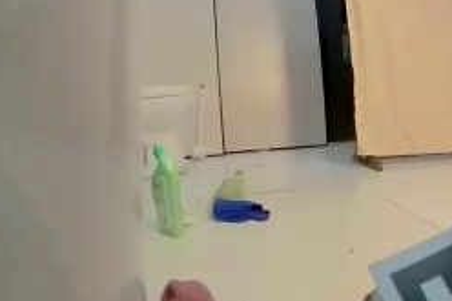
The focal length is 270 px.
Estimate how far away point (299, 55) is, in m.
1.762
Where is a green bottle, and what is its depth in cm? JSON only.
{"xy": [168, 185], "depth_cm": 62.2}
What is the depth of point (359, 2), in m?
1.135
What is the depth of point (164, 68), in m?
1.708
